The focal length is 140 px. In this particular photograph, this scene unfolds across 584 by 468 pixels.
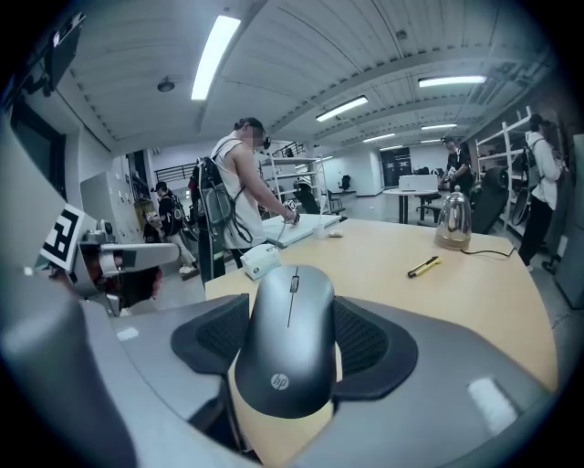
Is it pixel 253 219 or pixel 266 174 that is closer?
pixel 253 219

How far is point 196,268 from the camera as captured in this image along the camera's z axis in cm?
224.1

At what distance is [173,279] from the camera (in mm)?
2123

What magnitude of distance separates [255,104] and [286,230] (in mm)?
2723

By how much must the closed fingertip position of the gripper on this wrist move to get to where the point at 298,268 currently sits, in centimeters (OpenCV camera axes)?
(1.3, -2.2, 0.1)

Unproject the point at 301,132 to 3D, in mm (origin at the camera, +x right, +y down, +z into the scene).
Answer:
(311, -3008, 3801)

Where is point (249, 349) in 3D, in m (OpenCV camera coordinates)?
(-0.027, 0.078, 0.071)

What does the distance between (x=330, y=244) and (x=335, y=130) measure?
4423mm

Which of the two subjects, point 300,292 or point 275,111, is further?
point 275,111

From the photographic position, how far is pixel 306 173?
12.231 feet

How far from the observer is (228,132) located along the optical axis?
9.119 feet

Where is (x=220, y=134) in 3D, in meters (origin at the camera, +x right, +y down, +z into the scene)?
(-1.700, -2.252, 2.700)

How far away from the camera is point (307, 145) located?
13.598ft

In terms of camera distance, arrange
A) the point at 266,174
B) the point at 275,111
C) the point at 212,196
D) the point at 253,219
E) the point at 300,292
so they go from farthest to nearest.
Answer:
the point at 266,174, the point at 275,111, the point at 253,219, the point at 212,196, the point at 300,292

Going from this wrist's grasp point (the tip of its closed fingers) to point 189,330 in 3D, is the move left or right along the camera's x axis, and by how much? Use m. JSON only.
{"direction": "left", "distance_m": 0.036}

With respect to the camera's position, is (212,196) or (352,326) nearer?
(352,326)

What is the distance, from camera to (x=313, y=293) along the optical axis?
9.3 cm

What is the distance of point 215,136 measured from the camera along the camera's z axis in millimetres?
2668

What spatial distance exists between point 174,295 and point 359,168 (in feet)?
20.895

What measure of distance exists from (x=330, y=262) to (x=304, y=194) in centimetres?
153.4

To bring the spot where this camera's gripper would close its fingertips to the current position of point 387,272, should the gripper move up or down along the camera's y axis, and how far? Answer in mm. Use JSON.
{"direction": "down", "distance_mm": 83}

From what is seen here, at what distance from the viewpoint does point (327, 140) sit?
169.92 inches

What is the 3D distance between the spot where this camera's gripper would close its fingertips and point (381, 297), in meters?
0.323

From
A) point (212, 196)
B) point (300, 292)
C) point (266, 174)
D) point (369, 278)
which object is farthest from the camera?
point (266, 174)

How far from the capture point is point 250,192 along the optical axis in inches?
30.07

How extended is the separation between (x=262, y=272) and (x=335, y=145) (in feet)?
17.598

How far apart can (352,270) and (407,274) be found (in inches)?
6.87
